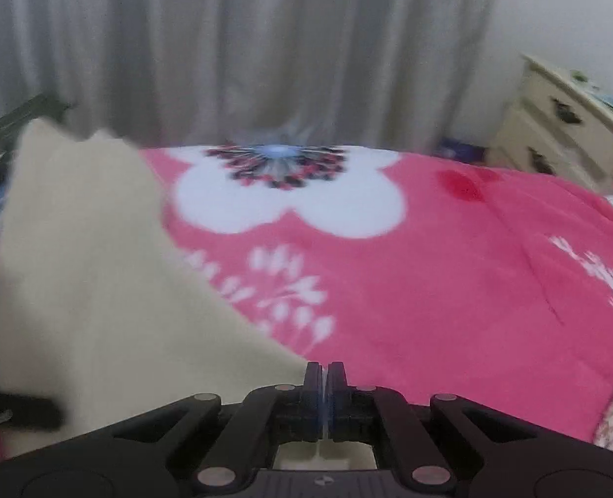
Operator: between the surface at (x=363, y=251) and the surface at (x=399, y=426) which is further from camera
Robot: That would be the surface at (x=363, y=251).
Operator: the depth at the surface at (x=355, y=226) (centimetres)?
Robot: It's roughly 27.3 cm from the lens.
Operator: Which is farther from the spot the photo was taken from, the surface at (x=159, y=319) or the surface at (x=155, y=112)?
Robot: I'd go with the surface at (x=155, y=112).
Operator: How much distance lies between the surface at (x=394, y=137) and the surface at (x=155, y=112), point to point (centimetres)?
Robot: Around 79.7 cm, point to point.
Operator: Find the distance between the surface at (x=564, y=133) and the camera. Report lengths in centimetres.
Robot: I'd say 79.4 cm.
Operator: Please tell me the depth of the surface at (x=394, y=137) as seen from the camera. Report lengths in centimetres.
Robot: It's about 117.4 cm away.
Operator: Tell me how far it is between the surface at (x=355, y=226) and the surface at (x=159, y=319). Report lengths in centimetres.
Robot: Around 15.6 cm.
